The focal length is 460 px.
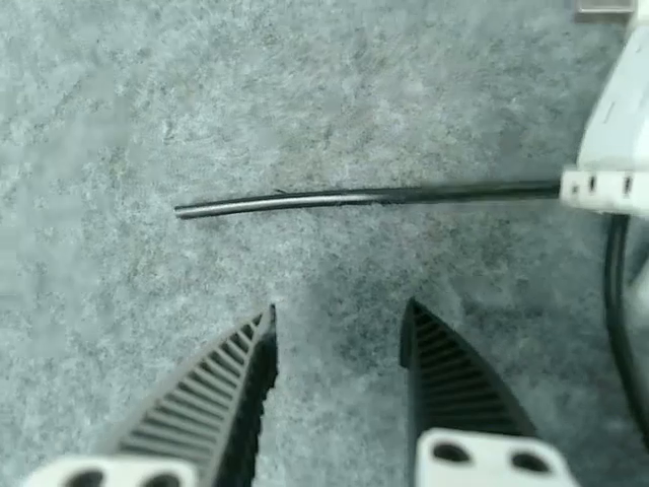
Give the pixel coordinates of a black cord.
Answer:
[365,196]

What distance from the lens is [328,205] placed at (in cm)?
14.7

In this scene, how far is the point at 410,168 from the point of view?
142 mm

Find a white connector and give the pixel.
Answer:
(608, 190)

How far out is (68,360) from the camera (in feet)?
0.539

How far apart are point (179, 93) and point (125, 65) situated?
2.8cm

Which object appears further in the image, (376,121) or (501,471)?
(376,121)

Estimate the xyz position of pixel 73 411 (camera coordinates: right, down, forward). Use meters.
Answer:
(-0.087, 0.058, 0.161)

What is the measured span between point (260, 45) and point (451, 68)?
0.217 feet

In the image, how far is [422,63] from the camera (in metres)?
0.146

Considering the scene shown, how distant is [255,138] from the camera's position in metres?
0.157

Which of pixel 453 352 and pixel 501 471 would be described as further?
pixel 453 352

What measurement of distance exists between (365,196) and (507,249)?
0.146 ft

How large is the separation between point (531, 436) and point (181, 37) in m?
0.167

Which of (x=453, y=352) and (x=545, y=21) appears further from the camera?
(x=545, y=21)

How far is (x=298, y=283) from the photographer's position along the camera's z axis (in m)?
0.146

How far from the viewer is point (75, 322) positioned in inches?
6.52

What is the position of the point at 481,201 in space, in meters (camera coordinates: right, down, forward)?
(0.047, -0.013, 0.136)

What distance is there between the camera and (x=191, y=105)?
0.165 meters
